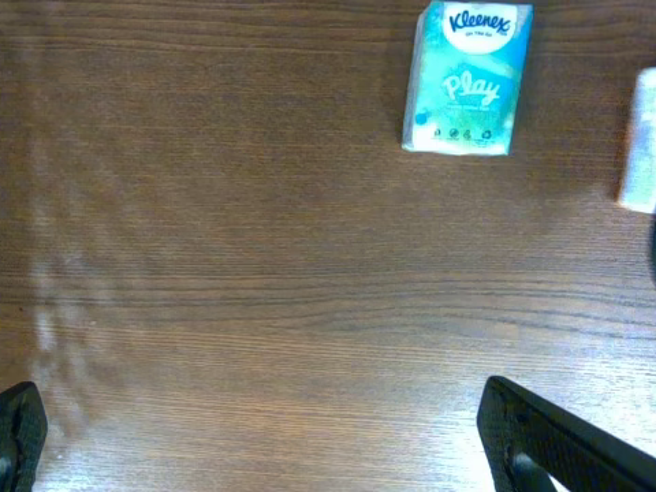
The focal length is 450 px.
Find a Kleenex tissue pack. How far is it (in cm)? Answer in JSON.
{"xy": [472, 34], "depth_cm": 22.6}
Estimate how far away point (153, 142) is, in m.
0.278
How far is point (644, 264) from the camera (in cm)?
26.7
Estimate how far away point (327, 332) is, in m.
0.291
